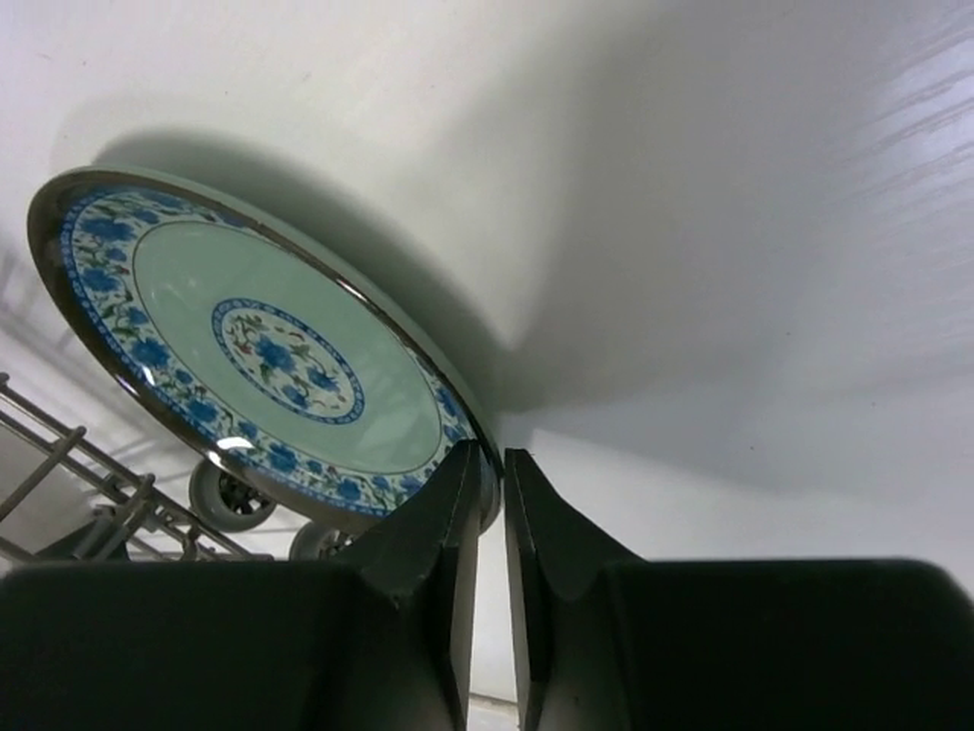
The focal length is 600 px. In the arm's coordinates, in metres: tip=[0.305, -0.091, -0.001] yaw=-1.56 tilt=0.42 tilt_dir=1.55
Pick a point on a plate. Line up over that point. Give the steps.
Plate: at (251, 341)
Where the gripper would land: (488, 457)
Offset right in the picture ≈ -0.077 m
Offset up in the picture ≈ 0.004 m
Picture right, in the arm's axes = (cos(yaw), sin(yaw)) = (cos(-1.56), sin(-1.56)) = (0.011, -1.000)
Picture up, in the arm's axes = (-sin(yaw), cos(yaw)) = (1.000, 0.011)
Move = offset right · picture right + offset up · picture up = -0.077 · (0.011, -1.000) + 0.004 · (1.000, 0.011) = (0.003, 0.077) m
Goal = tip + move = (0.305, -0.091) + (0.003, 0.077) = (0.308, -0.014) m
Length of the move = √(0.003² + 0.077²) = 0.077 m
Lined up before the move (within 0.02 m)? 0.077 ≥ 0.02, so no
